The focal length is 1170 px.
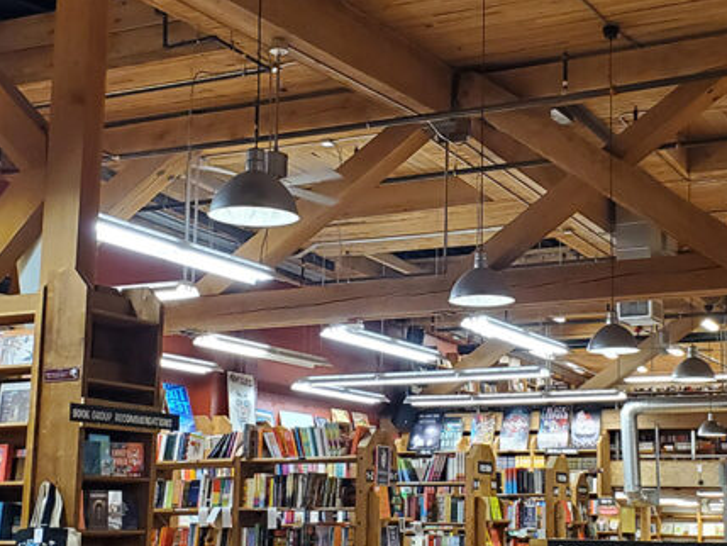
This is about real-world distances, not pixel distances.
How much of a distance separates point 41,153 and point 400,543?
6535 millimetres

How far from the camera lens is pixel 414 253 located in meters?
16.4

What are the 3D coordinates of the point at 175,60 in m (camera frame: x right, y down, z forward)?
(-1.34, -1.52, 8.69)

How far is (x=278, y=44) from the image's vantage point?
7.43 meters

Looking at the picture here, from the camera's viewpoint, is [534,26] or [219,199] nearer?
[219,199]

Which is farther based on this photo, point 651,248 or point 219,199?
point 651,248

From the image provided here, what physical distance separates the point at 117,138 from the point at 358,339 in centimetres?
342

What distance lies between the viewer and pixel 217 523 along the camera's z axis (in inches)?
394

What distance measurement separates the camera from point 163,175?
10679 millimetres

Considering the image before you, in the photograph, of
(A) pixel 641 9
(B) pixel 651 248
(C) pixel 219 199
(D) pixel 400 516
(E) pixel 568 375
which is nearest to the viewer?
(C) pixel 219 199

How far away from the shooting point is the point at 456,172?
10.3 m

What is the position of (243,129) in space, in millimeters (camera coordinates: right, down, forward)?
(-975, -1162, 9807)

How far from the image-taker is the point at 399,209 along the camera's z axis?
1177 centimetres

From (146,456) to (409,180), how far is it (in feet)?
17.2

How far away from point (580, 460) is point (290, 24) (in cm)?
940

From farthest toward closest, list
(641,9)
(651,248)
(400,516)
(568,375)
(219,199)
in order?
(568,375) > (400,516) > (651,248) > (641,9) > (219,199)

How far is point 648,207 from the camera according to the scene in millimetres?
8500

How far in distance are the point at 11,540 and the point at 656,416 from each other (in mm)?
12869

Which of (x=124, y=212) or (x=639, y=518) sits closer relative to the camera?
(x=124, y=212)

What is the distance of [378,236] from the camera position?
1386 cm

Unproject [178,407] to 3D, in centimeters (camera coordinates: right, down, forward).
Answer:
(-242, 178, 1554)

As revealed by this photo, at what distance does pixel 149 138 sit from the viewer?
33.6ft

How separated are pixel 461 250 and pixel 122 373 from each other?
8.49 meters
